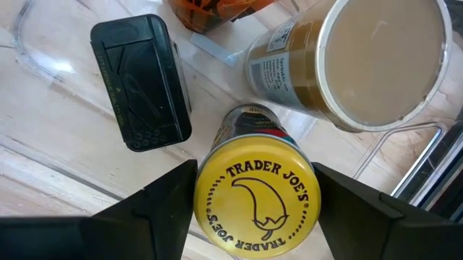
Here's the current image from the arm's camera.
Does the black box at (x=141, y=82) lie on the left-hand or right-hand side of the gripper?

left

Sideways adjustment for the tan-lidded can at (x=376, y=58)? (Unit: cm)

right 4.3

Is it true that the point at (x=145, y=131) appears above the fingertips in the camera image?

yes

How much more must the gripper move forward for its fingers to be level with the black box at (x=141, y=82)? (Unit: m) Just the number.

0.006

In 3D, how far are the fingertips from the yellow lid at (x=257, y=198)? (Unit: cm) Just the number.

2.5

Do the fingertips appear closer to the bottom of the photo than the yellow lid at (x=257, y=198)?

no

